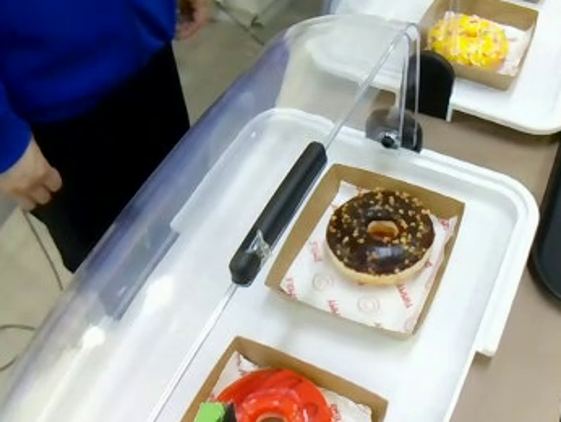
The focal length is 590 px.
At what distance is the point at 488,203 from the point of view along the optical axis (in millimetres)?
525

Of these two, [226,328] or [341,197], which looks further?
[341,197]

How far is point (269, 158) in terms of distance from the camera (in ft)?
1.957

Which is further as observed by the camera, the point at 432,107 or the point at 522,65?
the point at 522,65

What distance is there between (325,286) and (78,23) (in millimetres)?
442

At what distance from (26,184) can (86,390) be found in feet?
1.134

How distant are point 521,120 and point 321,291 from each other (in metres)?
0.279

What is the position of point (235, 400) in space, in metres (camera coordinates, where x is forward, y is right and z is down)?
(0.412, -0.034, 0.136)

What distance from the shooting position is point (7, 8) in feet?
1.948

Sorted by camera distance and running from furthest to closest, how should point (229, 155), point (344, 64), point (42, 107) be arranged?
point (42, 107) → point (229, 155) → point (344, 64)

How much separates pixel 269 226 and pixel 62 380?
0.269 metres

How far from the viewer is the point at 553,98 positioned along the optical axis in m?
0.610

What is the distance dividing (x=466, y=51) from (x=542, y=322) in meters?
0.325

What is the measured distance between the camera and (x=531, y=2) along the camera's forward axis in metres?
0.728

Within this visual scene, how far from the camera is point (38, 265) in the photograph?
166.5 centimetres

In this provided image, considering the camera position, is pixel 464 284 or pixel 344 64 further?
pixel 464 284

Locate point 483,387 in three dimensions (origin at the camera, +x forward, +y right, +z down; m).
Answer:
(0.432, 0.159, 0.140)

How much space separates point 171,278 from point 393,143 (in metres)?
0.237

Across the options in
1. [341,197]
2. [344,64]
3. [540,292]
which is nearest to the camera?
[344,64]

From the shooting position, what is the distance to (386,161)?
1.825 feet

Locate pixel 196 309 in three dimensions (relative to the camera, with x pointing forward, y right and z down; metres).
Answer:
(0.504, -0.074, 0.084)

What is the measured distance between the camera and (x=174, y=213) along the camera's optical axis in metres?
0.525

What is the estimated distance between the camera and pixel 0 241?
5.689 ft
